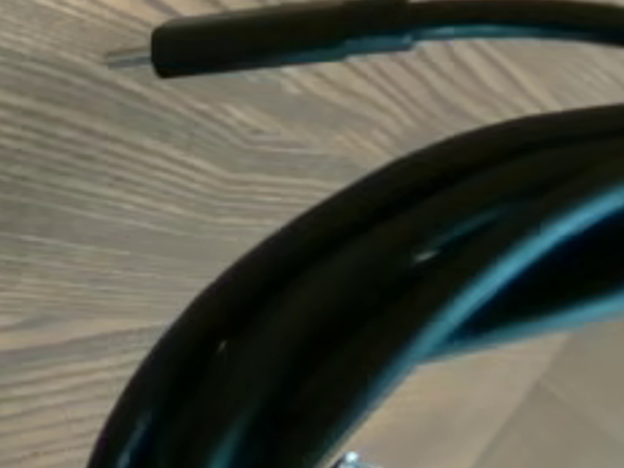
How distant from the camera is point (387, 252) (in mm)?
95

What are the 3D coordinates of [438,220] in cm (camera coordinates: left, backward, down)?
(-1.2, -9.6, -0.1)

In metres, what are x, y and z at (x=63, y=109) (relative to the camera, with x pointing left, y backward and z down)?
(0.075, -0.258, -0.038)

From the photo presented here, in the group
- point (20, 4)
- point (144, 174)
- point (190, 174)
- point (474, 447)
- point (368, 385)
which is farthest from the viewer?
point (474, 447)

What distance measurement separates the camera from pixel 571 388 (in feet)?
3.070

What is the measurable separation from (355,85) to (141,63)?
0.403 feet

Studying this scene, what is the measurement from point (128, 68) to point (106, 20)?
21mm

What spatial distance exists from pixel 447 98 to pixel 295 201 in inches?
3.96

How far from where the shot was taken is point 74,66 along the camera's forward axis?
0.253 meters

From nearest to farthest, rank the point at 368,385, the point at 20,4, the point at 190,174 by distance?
the point at 368,385, the point at 20,4, the point at 190,174

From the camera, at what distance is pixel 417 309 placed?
0.095 metres

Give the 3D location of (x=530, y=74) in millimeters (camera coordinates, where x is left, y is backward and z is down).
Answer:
(-112, -500, -85)

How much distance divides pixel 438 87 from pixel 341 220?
34.4 centimetres

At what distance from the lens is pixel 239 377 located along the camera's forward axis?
93mm

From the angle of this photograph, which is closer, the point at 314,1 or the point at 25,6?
the point at 25,6

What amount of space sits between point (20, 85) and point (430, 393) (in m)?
0.524

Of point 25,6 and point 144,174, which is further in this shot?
point 144,174

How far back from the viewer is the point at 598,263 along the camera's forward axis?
0.319 ft

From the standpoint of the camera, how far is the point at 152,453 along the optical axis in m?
0.092

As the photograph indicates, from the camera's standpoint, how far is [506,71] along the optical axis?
18.70 inches

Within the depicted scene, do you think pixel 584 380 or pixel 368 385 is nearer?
pixel 368 385

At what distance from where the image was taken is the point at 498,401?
0.882 meters

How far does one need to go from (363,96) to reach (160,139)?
114 millimetres
